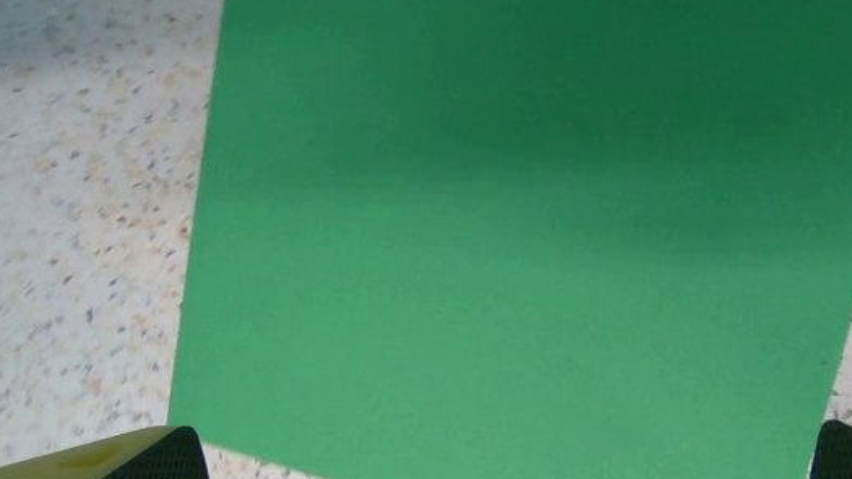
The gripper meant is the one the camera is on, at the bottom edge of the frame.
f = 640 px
hand move to the green sheet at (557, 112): right 1.4 cm, up 2.1 cm, forward 10.6 cm
